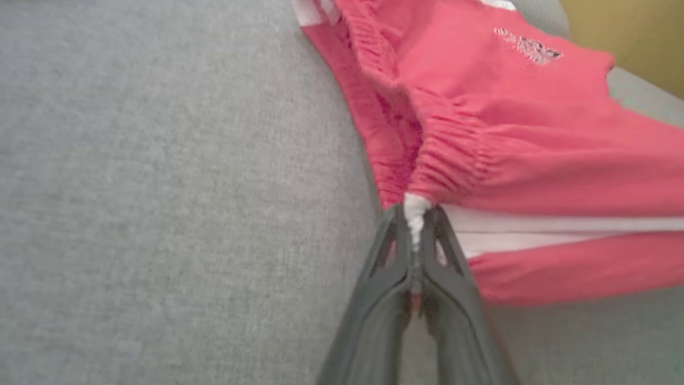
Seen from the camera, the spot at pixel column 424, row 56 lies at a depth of 19.7 centimeters.
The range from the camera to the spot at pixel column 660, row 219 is 13.7 centimeters.
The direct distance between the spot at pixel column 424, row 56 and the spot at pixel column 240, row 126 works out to 9.6 centimeters.
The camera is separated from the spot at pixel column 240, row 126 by 17.1 centimeters.
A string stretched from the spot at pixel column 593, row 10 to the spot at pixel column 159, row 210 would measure 78.3 centimeters.
